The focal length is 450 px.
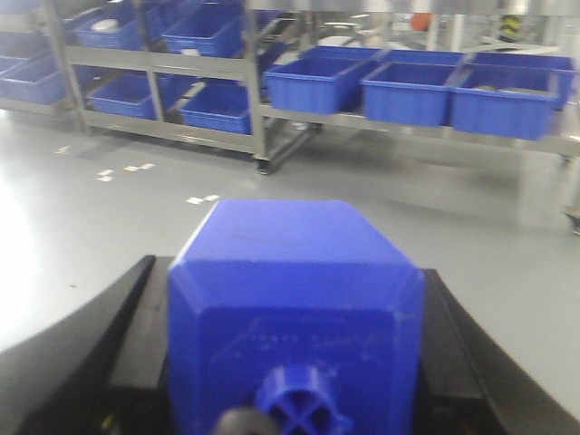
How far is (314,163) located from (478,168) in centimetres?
86.6

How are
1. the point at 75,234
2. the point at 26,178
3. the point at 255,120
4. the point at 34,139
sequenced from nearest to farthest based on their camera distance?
the point at 75,234, the point at 255,120, the point at 26,178, the point at 34,139

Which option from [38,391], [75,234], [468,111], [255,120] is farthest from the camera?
[255,120]

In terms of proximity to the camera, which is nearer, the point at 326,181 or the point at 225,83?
the point at 326,181

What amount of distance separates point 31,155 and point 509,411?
3141 mm

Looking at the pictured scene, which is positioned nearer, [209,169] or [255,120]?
[255,120]

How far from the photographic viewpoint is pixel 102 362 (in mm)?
80

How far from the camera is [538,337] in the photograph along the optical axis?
4.567ft

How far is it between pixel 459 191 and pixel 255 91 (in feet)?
3.639

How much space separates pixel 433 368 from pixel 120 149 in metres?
2.928

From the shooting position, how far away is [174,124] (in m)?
2.626

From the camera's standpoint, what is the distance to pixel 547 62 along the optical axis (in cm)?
204.5

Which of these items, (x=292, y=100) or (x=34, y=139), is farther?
(x=34, y=139)

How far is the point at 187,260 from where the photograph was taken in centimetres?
8.6

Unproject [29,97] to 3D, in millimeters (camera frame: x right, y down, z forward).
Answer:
(-1618, -643, 2942)

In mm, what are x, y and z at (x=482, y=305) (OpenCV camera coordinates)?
(675, 364, 1513)

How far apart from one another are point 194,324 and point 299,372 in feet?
0.064

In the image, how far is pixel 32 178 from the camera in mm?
2511

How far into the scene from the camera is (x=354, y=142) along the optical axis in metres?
2.742

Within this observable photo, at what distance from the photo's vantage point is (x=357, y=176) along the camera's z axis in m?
2.376

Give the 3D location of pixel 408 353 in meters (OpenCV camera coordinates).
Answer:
(0.022, 0.027, 0.079)

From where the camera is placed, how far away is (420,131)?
1.889 meters

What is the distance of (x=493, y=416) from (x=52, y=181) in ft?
8.862
